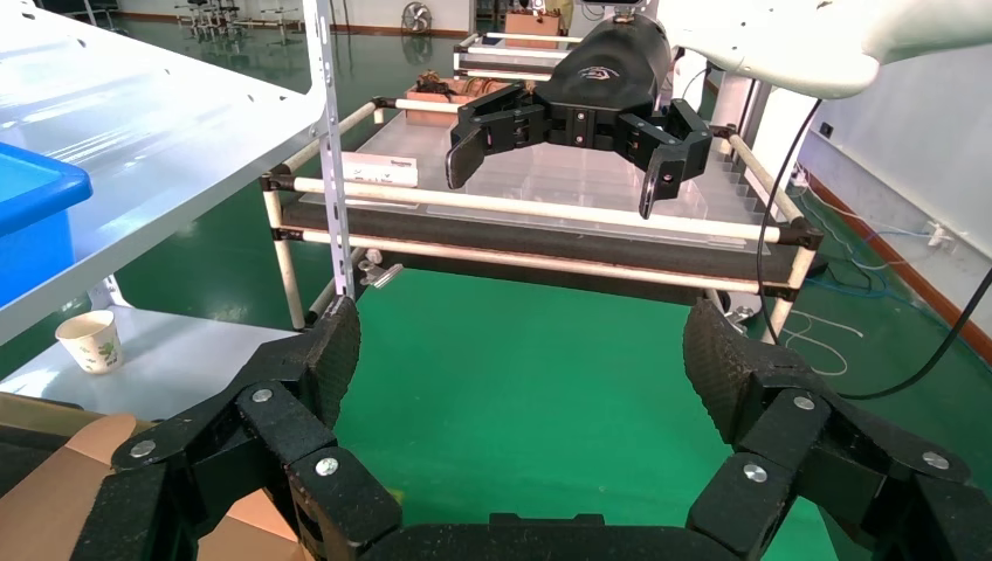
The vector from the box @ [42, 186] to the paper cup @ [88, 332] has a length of 60cm.
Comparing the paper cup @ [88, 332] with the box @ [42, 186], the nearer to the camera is the box.
